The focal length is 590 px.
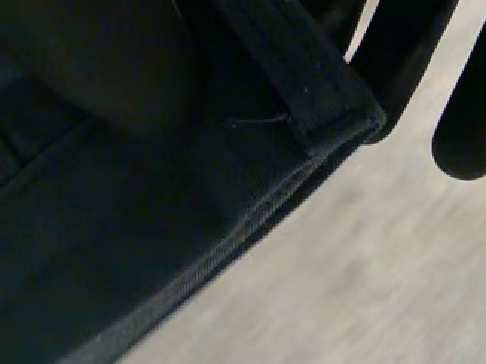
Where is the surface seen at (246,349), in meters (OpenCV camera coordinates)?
(0.005, 0.185, 0.657)

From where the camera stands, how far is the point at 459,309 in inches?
24.36

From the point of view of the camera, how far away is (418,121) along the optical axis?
26.00 inches

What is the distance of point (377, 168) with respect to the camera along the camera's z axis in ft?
2.17

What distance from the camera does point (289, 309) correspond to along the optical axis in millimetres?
653

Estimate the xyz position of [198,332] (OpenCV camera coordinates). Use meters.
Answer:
(-0.049, 0.168, 0.670)

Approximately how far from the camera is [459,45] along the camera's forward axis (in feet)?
2.18

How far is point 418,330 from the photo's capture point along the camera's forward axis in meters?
0.62

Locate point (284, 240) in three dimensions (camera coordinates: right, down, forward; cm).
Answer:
(4.8, 6.5, 66.5)

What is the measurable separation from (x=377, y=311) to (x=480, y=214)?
155mm

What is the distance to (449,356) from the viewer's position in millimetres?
614

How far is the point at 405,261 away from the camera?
25.11 inches

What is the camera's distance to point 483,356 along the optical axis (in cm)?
60.7
